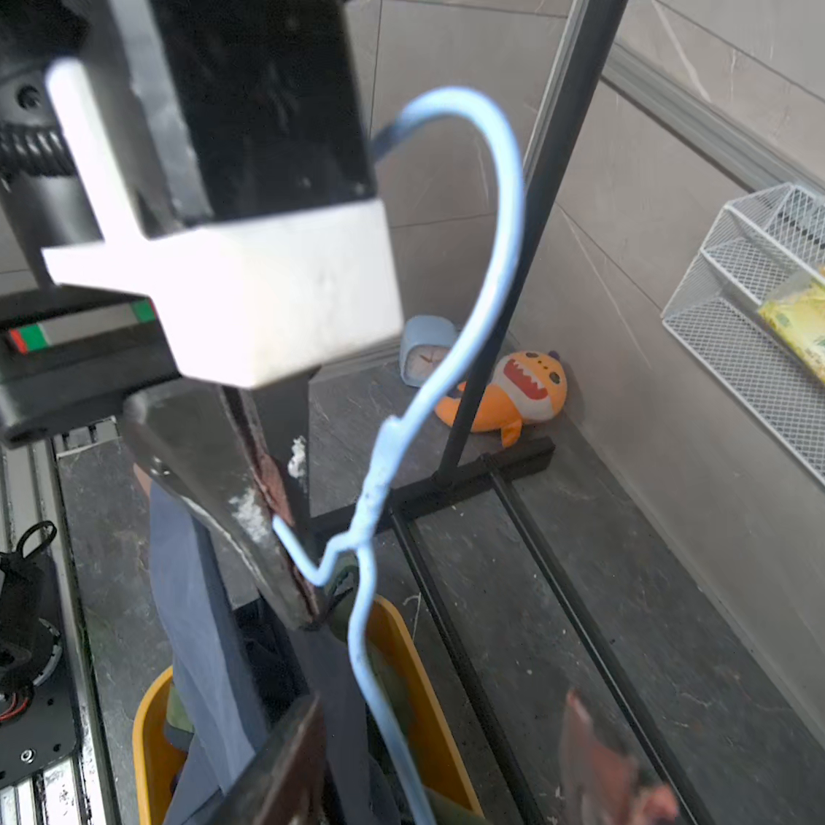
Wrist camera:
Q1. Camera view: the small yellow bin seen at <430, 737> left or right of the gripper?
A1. Left.

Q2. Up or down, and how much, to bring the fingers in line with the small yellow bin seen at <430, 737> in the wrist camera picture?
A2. 14.0 in down.

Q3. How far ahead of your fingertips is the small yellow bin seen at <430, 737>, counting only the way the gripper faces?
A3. About 9.3 in.

